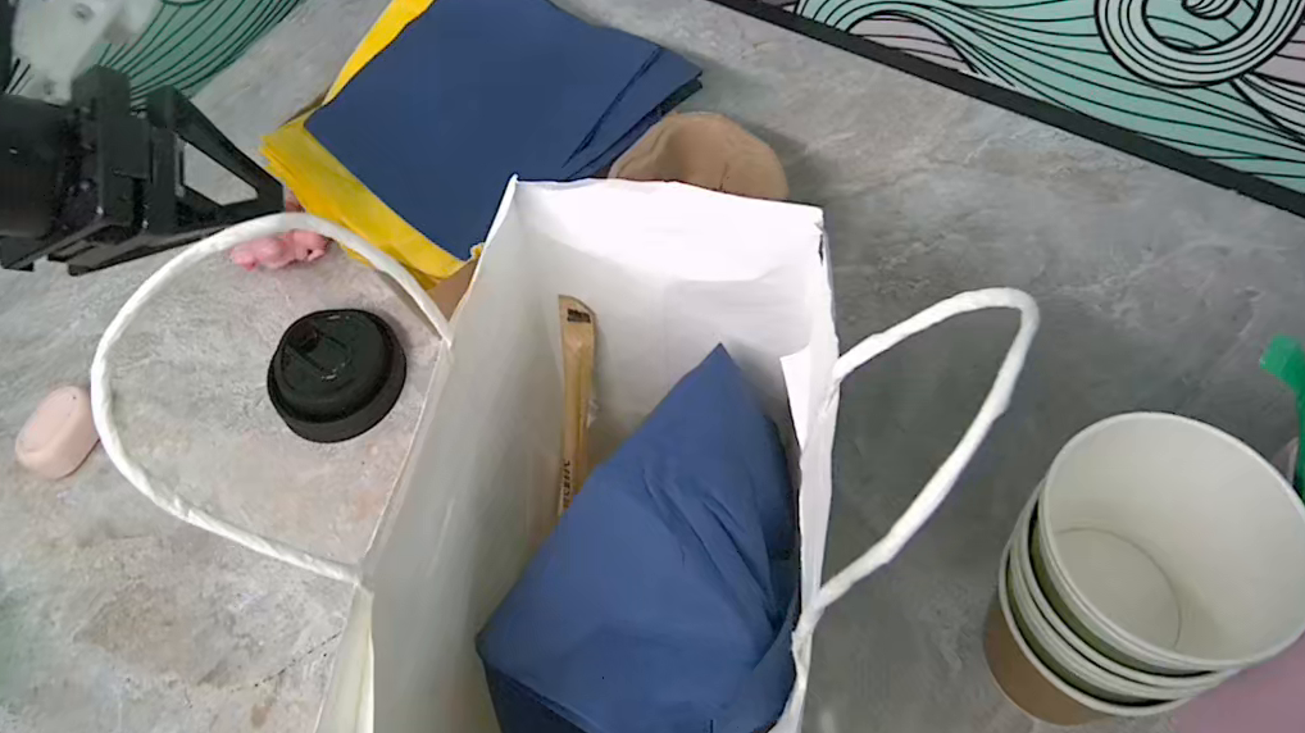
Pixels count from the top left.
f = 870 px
**Question:** Tell me the width of the lid at pixel (336, 376) in the real world. (in mm) Digits only.
**Answer:** 89

**Question:** Report the point-to-point distance between the blue napkin at pixel (499, 92) and the lid at pixel (336, 376). (in mm) Digits only.
**Answer:** 230

